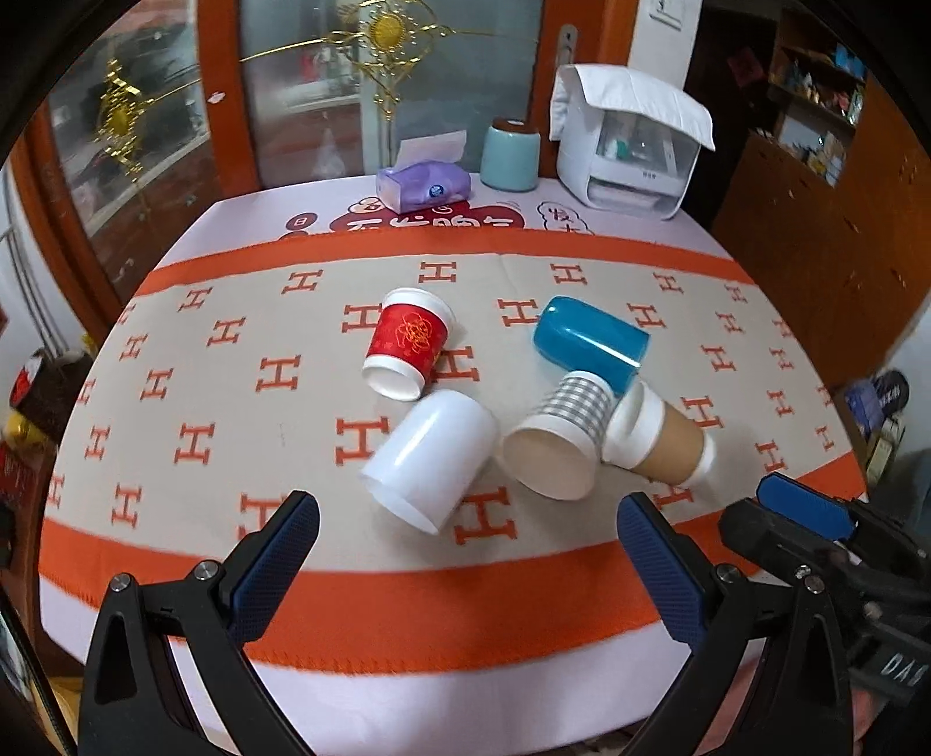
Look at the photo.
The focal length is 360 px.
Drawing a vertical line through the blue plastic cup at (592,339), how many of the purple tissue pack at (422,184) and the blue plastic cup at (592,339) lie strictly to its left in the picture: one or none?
one

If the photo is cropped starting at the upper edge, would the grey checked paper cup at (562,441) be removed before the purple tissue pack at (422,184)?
no

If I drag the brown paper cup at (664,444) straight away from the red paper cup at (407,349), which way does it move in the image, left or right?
right

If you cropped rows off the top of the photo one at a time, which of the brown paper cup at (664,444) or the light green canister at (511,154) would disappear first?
the light green canister

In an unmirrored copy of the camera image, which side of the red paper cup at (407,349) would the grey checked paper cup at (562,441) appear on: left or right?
right

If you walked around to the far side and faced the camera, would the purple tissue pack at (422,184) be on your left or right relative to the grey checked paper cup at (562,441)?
right

